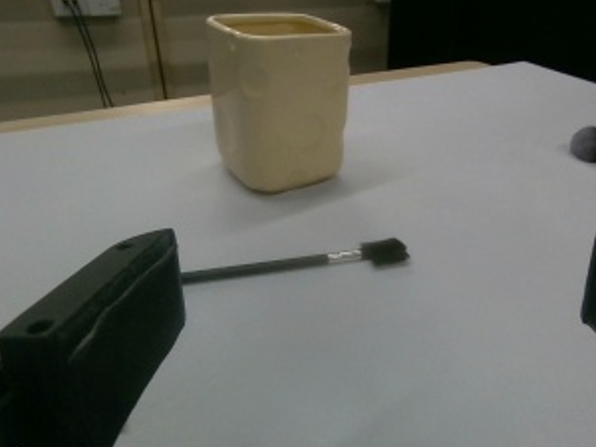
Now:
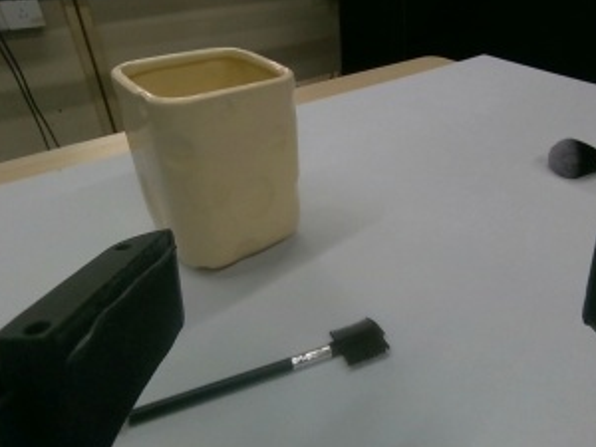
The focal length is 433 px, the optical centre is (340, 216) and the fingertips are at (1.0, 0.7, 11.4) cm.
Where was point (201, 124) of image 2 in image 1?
[276, 60]
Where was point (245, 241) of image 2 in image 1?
[296, 171]
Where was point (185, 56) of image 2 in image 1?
[264, 16]
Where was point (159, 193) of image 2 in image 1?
[233, 120]
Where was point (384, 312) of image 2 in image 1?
[408, 236]
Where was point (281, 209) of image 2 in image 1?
[328, 149]
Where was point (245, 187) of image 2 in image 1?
[302, 122]
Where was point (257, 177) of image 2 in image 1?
[313, 115]
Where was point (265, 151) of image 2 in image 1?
[322, 93]
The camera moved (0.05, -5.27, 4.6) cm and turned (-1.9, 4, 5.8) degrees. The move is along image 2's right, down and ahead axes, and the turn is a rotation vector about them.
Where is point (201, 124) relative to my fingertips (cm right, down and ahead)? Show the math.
In image 1: (276, 60)
Lens distortion: small
Corrected for the turn = (276, 60) rotated by (1.9, -4, -5.8) degrees = (227, 50)
Disparity in y = 50 - 124 = -74 px
Pixels from centre = 50 - 216 = -166 px
Depth = (focal length * move down - pixels from centre * move ahead) / disparity = (433 * (-5.27) - (-166) * 4.6) / (-74) = (-2281.91 - (-763.6)) / (-74) = -1518.31 / (-74) = 20.5 cm
Right of the camera = (x - centre x) * depth / focal length = (201 - 340) * 20.5 / 433 = -6.6 cm
Down from the camera = (y - centre y) * depth / focal length = (124 - 216) * 20.5 / 433 = -4.4 cm
Offset = (right, down, depth) - fingertips = (-6.6, -4.4, 20.5) - (1.0, 0.7, 11.4) = (-7.6, -5.1, 9.1) cm
Between the fingers? no
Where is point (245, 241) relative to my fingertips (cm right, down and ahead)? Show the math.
In image 1: (296, 171)
Lens distortion: small
Corrected for the turn = (296, 171) rotated by (1.9, -4, -5.8) degrees = (260, 162)
Disparity in y = 162 - 241 = -79 px
Pixels from centre = 162 - 216 = -54 px
Depth = (focal length * move down - pixels from centre * move ahead) / disparity = (433 * (-5.27) - (-54) * 4.6) / (-79) = (-2281.91 - (-248.4)) / (-79) = -2033.51 / (-79) = 25.7 cm
Right of the camera = (x - centre x) * depth / focal length = (245 - 340) * 25.7 / 433 = -5.6 cm
Down from the camera = (y - centre y) * depth / focal length = (241 - 216) * 25.7 / 433 = 1.5 cm
Offset = (right, down, depth) - fingertips = (-5.6, 1.5, 25.7) - (1.0, 0.7, 11.4) = (-6.6, 0.8, 14.3) cm
Between the fingers? no
